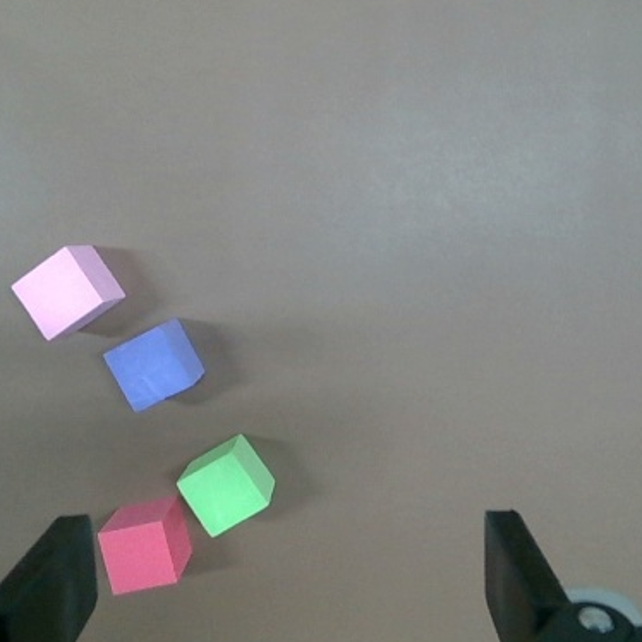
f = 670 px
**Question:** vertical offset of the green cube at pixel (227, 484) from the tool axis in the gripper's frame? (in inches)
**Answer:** For the arm to point straight at the green cube at pixel (227, 484), its up/down shift in the tool frame is 6.7 inches down.

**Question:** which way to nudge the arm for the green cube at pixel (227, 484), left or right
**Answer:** That's left.

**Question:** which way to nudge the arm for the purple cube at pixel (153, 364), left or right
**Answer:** That's left.

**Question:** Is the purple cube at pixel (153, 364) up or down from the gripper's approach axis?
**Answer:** To aim directly at the purple cube at pixel (153, 364), the end effector must shift, in its own frame, down.

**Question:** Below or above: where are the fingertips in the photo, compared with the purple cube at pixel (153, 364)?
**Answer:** In the photo, the fingertips are below the purple cube at pixel (153, 364).

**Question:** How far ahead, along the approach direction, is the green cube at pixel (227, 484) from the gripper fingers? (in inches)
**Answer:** The green cube at pixel (227, 484) is 16.0 inches ahead.

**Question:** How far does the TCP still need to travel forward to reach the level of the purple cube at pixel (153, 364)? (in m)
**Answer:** About 0.414 meters, forward only.

